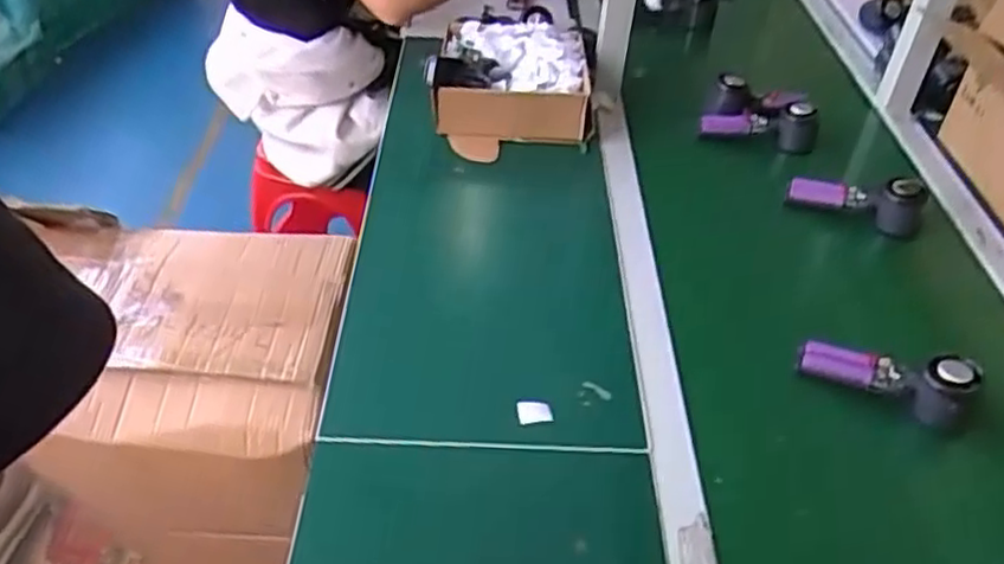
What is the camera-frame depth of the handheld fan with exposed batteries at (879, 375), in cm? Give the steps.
Edge pixels: (796, 368), (981, 386)
Real size across the view ≈ 17.9 cm
Size in the image = √((981 - 796)² + (386 - 368)²) = 186 px
Focal length ≈ 820 px
Depth = focal length · real size / size in the image = 820 · 17.9 / 186 = 78.9 cm
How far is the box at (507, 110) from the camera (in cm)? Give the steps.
Edge pixels: (424, 77), (590, 77)
Real size across the view ≈ 23.9 cm
Size in the image = 590 - 424 = 166 px
Depth = focal length · real size / size in the image = 820 · 23.9 / 166 = 118.1 cm
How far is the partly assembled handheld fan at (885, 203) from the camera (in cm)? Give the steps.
Edge pixels: (785, 201), (926, 201)
Real size across the view ≈ 17.8 cm
Size in the image = 926 - 785 = 141 px
Depth = focal length · real size / size in the image = 820 · 17.8 / 141 = 103.5 cm
